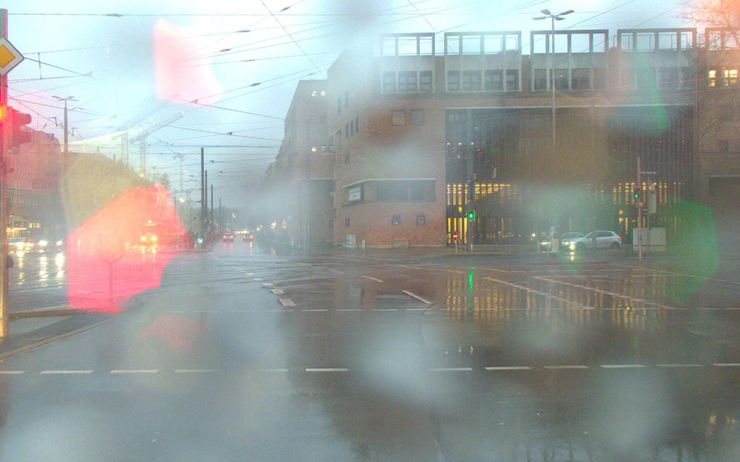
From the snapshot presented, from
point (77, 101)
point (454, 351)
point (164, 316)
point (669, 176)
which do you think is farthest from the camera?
point (669, 176)

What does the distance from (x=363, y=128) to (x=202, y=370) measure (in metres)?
61.5

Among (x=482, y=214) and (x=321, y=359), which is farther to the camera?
(x=482, y=214)

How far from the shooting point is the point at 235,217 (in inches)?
2248

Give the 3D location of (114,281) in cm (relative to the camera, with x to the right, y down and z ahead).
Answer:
(-550, 104, 1464)

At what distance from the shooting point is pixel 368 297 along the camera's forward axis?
6791 centimetres

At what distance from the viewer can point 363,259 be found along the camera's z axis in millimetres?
66616

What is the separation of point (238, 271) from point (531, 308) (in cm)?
2606

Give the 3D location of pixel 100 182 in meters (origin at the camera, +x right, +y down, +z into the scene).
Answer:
(-4.14, -0.71, 10.42)

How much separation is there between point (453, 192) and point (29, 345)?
58.8m

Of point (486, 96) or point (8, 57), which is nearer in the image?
point (8, 57)

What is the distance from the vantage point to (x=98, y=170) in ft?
34.3

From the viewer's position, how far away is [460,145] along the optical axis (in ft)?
214

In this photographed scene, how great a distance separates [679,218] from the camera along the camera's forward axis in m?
64.2

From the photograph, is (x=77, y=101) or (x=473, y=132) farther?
(x=473, y=132)

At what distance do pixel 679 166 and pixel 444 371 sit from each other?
211 feet

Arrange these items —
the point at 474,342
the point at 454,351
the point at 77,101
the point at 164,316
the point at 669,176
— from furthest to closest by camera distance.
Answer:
the point at 669,176
the point at 164,316
the point at 77,101
the point at 474,342
the point at 454,351

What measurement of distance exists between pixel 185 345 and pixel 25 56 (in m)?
4.72

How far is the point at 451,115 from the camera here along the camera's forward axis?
70.8 meters

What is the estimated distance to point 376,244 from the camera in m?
66.4

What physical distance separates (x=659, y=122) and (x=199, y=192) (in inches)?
1404

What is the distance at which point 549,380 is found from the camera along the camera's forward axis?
41152 mm

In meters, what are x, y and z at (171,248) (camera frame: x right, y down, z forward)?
(-16.36, 1.41, 55.96)
